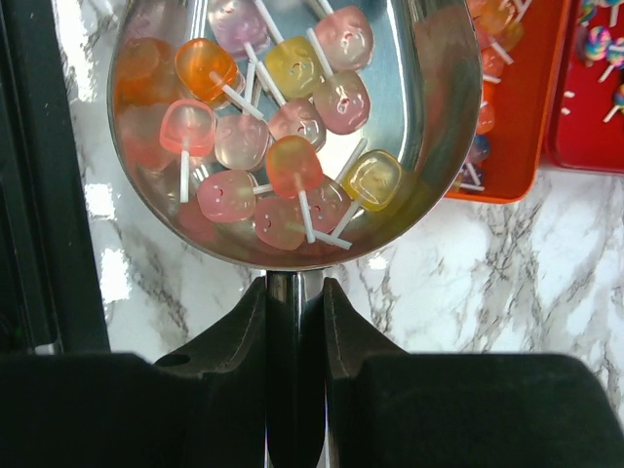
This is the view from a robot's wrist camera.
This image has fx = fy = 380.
Report the point-to-point distance between the surface at x=254, y=330 and the scoop seen at x=414, y=88. In cm, please. Format: JSON
Answer:
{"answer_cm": 10.5}
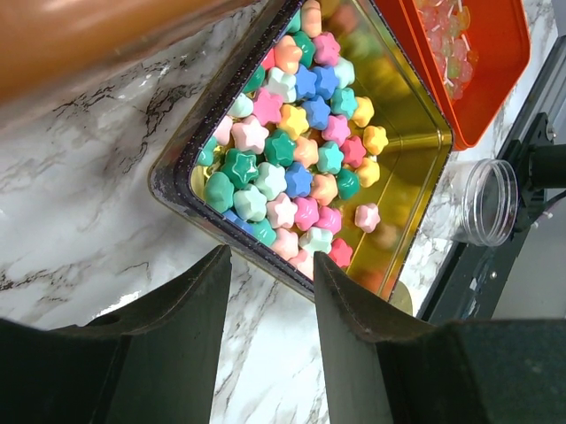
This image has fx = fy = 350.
Report the point-to-point distance between the surface at x=468, y=239 and the gold tin seen at x=415, y=176. In cm, please. Format: JSON
Answer:
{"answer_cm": 9.8}
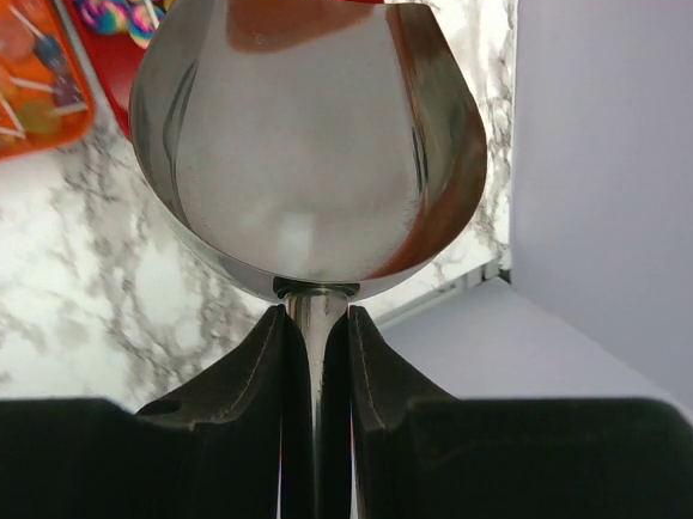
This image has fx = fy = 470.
Report the point-to-point distance between the scoop seen at x=310, y=144 and the surface at x=159, y=384. In cm, please. Format: JSON
Answer:
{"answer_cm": 34.7}
